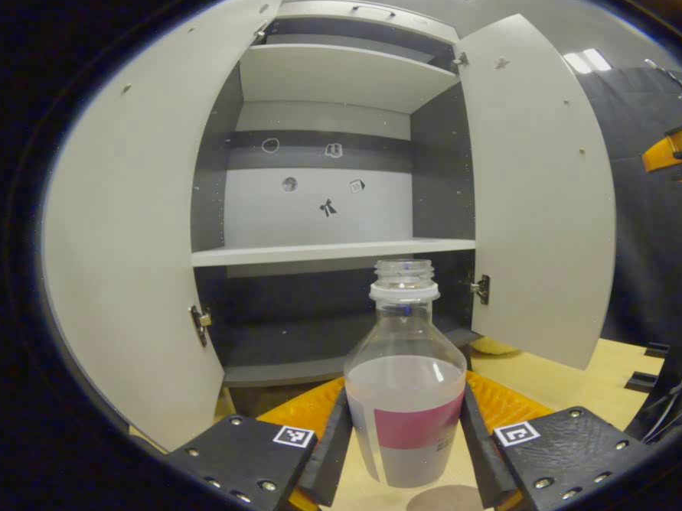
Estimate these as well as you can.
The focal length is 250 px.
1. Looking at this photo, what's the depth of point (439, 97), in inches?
18.9 inches
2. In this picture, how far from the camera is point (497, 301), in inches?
14.2 inches
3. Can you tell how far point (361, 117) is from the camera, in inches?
23.8 inches
